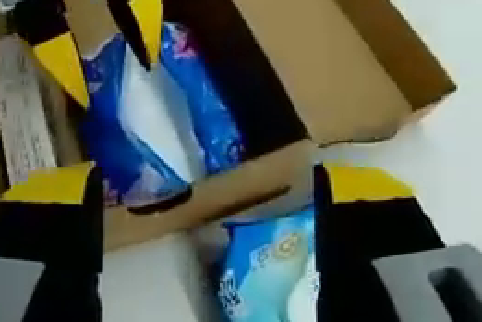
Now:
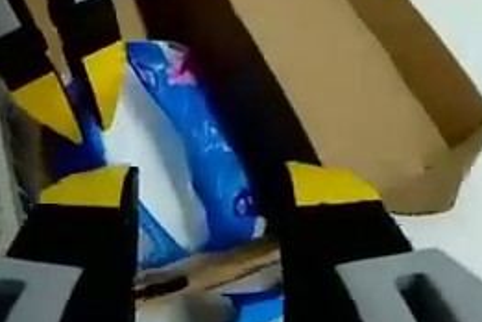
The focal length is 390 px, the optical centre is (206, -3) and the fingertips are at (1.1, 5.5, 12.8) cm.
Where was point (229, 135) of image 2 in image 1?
[224, 97]
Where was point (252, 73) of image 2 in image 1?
[244, 49]
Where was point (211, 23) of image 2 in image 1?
[209, 8]
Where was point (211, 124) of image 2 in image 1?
[209, 89]
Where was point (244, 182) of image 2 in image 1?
[236, 134]
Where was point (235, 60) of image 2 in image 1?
[230, 39]
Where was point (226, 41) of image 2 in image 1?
[222, 24]
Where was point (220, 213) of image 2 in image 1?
[216, 157]
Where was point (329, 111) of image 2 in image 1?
[309, 81]
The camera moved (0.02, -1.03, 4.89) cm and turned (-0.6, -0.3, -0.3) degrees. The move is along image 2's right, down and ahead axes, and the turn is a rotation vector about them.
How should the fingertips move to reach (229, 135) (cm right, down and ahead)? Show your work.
Same point in image 1: (224, 97)
Lens distortion: too large to triangulate
Estimated depth ≈ 18.9 cm
Right of the camera ≈ 1.1 cm
Down from the camera ≈ 7.0 cm
Offset = (right, down, depth) - fingertips = (1.1, 7.0, 18.9) - (1.1, 5.5, 12.8) = (0.0, 1.5, 6.1) cm
Would closing now pinch that exact spot? no
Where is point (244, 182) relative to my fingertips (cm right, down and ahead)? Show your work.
Same point in image 1: (236, 134)
Lens distortion: too large to triangulate
Estimated depth ≈ 17.0 cm
Right of the camera ≈ 1.8 cm
Down from the camera ≈ 8.8 cm
Offset = (right, down, depth) - fingertips = (1.8, 8.8, 17.0) - (1.1, 5.5, 12.8) = (0.7, 3.3, 4.2) cm
Would closing now pinch that exact spot? no
